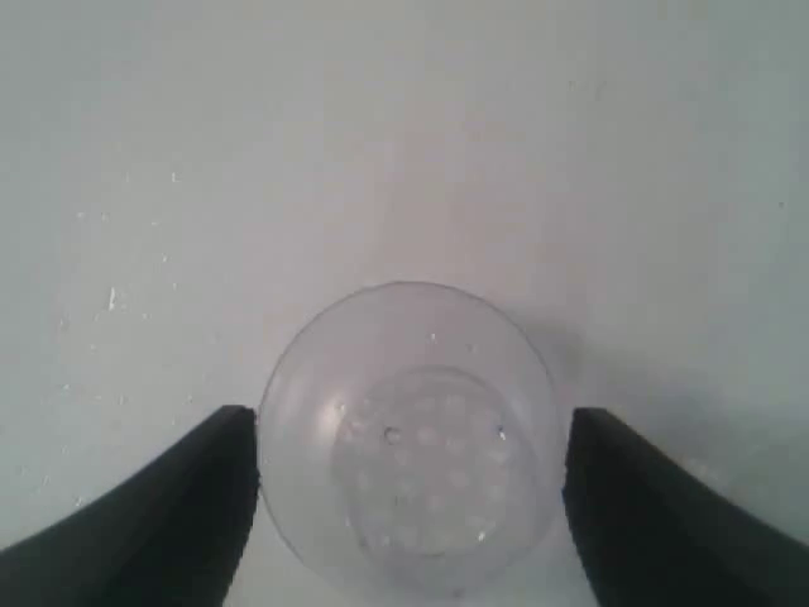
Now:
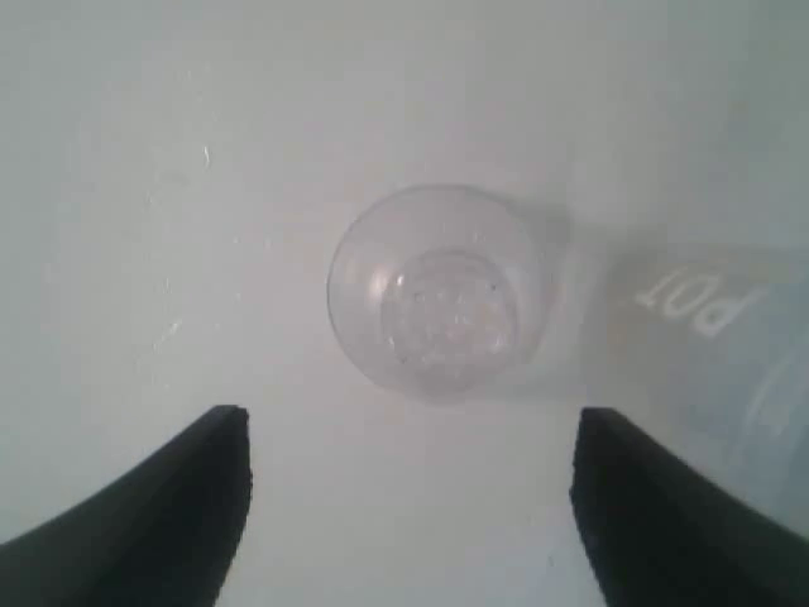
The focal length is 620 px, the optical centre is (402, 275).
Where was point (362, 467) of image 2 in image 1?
out of view
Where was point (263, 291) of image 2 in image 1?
hidden
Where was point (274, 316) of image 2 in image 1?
hidden
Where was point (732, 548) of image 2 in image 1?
on the gripper
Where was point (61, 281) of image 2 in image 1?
out of view
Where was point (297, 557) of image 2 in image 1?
out of view
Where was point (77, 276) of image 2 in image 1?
out of view
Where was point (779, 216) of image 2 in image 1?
out of view
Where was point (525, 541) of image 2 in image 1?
out of view
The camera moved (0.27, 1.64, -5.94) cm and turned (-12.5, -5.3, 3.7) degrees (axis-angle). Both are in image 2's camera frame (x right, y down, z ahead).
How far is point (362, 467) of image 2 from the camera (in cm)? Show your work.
Same point in image 1: out of view, so can't triangulate
Estimated depth ≈ 26.3 cm
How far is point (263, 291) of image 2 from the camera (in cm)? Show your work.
Same point in image 1: hidden, so can't triangulate
Estimated depth ≈ 25.7 cm
